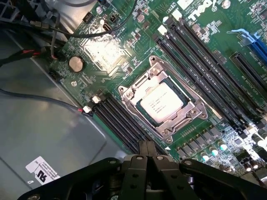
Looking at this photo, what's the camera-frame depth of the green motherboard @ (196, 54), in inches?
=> 7.2 inches
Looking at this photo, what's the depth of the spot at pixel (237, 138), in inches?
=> 7.9 inches
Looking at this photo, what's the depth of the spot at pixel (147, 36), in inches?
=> 7.6 inches
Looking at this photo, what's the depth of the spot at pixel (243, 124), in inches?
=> 7.3 inches
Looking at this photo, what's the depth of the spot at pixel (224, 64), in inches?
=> 7.2 inches
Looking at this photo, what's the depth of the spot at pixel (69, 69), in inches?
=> 8.8 inches
